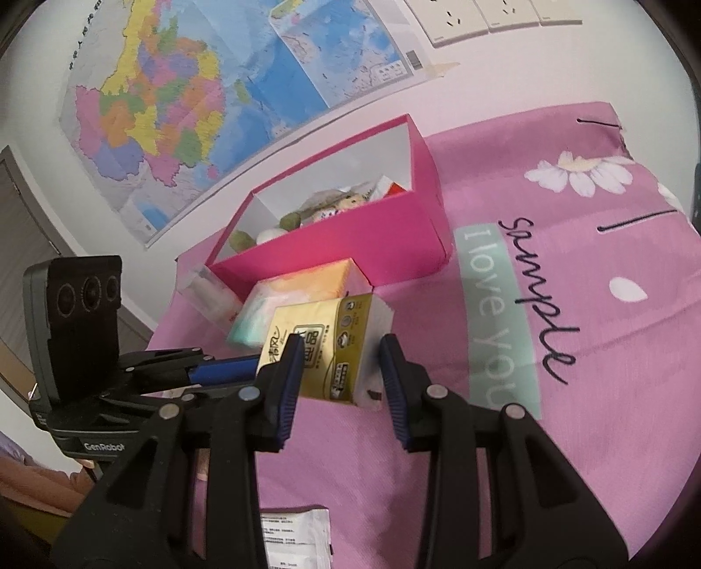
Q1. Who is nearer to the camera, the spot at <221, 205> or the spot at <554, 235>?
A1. spot at <554, 235>

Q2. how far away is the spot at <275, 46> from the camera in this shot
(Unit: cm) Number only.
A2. 27.8

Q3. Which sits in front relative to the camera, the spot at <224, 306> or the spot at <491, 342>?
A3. spot at <491, 342>

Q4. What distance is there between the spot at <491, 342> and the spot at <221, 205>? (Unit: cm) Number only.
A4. 56.1

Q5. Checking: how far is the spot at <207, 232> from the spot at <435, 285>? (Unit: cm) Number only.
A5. 58.2

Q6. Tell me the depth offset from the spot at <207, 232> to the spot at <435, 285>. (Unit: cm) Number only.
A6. -38.6

